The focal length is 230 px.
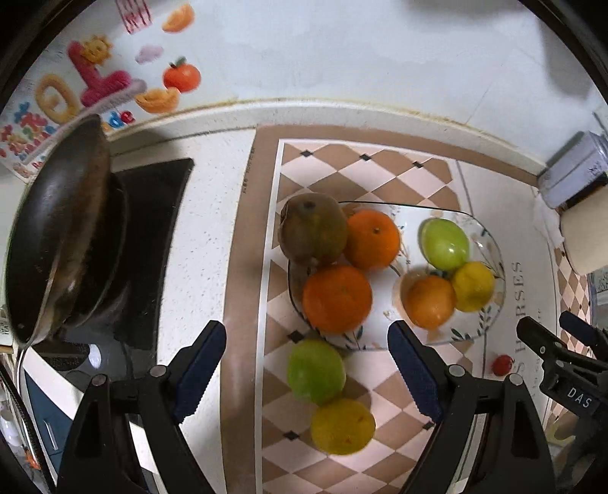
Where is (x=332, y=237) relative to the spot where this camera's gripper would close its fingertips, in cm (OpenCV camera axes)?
(2.2, -5.1, 5.0)

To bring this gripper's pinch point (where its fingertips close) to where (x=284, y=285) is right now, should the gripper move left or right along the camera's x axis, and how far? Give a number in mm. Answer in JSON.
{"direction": "left", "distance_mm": 23}

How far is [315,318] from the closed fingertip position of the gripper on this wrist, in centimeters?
6.8

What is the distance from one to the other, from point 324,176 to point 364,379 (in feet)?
0.821

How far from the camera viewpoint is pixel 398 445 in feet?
0.637

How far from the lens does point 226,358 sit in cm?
23.0

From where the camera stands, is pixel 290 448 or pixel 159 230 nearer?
pixel 290 448

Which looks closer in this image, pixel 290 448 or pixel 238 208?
pixel 290 448

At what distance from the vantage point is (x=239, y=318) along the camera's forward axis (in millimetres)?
242

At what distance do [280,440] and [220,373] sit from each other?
0.104 meters

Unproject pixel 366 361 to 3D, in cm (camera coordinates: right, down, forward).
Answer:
(6.6, 11.2, 22.8)

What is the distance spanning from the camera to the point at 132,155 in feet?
1.059

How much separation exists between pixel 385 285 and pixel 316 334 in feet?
0.300

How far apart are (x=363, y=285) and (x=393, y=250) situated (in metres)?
0.048

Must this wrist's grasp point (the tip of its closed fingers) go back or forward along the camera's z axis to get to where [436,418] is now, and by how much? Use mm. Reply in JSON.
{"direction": "back", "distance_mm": 75}

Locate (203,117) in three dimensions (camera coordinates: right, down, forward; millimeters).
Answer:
(-160, -220, 291)

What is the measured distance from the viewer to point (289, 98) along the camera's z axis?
0.282 m

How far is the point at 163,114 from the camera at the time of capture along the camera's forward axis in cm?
28.0

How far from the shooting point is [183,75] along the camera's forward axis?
0.711 ft

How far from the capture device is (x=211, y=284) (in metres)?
0.254

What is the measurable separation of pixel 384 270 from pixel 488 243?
157 mm

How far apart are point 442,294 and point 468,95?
0.297 meters

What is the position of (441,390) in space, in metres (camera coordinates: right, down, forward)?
(0.047, 0.046, 0.061)

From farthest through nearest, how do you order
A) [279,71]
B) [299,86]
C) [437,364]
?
[299,86], [279,71], [437,364]

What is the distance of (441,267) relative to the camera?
220mm

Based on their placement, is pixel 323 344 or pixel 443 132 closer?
pixel 323 344

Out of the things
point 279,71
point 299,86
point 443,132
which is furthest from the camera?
point 443,132
